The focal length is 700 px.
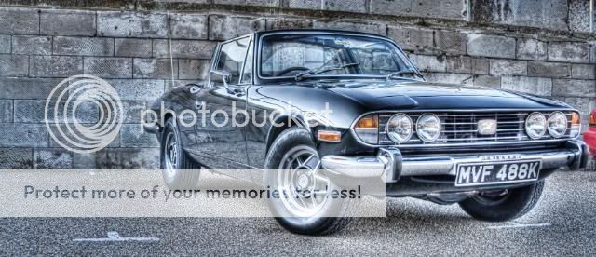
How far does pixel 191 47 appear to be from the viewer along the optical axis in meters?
8.70

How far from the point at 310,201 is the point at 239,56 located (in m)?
1.69

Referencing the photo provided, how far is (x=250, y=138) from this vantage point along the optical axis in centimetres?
495

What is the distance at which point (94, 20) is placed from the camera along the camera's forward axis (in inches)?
331

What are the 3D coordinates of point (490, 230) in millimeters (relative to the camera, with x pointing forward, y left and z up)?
(4746, -1300, -689)

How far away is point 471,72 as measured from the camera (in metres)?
9.70

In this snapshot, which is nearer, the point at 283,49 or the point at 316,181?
the point at 316,181

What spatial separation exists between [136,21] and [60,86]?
1.19m

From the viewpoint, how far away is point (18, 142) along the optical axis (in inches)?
330

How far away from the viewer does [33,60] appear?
27.2ft

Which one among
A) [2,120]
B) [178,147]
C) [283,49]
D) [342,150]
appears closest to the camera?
[342,150]

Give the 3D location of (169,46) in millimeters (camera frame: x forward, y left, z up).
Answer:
(8641, 1576, 1014)

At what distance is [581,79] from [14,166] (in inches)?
310

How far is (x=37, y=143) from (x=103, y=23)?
5.41 feet

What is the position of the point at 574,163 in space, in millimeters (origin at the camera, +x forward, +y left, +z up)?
(4453, -1751, -221)

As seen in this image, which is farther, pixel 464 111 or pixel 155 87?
pixel 155 87

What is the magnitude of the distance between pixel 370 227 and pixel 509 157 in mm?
1099

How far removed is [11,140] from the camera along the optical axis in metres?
8.38

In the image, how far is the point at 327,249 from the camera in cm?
402

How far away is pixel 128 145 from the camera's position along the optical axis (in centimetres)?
867

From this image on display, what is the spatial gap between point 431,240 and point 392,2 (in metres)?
5.76

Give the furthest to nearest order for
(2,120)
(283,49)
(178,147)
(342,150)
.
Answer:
(2,120), (178,147), (283,49), (342,150)
